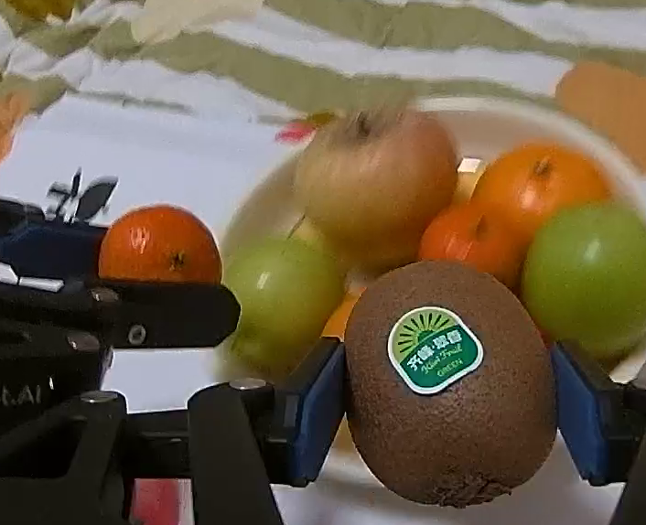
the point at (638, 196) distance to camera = 0.268 m.
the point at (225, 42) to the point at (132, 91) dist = 0.140 m.
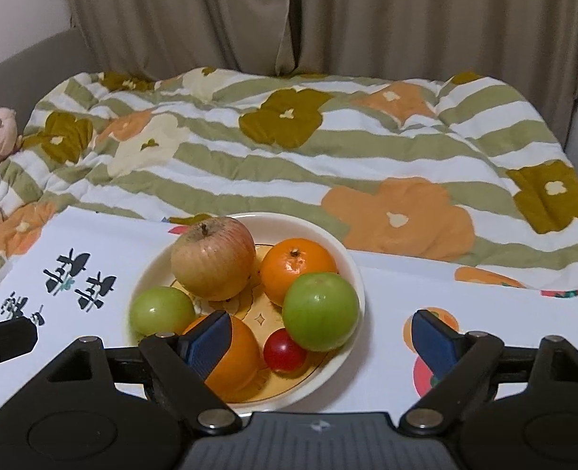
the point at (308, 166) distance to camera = 0.775 m.
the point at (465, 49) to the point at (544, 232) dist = 0.803 m.
